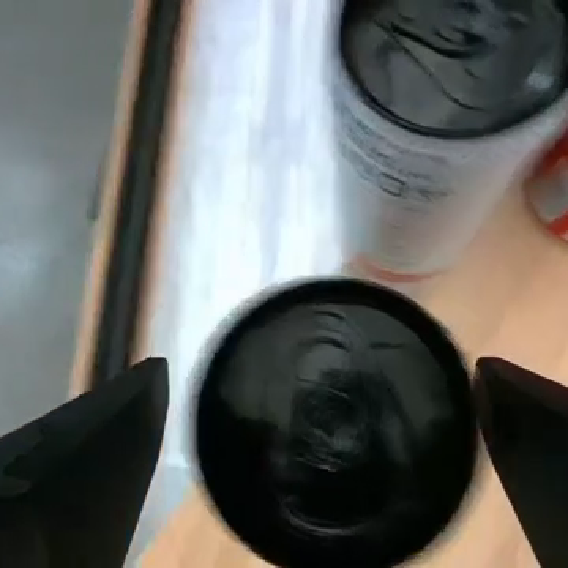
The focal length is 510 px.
- Tell me how far into the scene the dark-topped can at (x=332, y=414) sits, measured from the camera.
A: 5 centimetres
B: 2 centimetres
C: 20 centimetres
D: 10 centimetres
- D
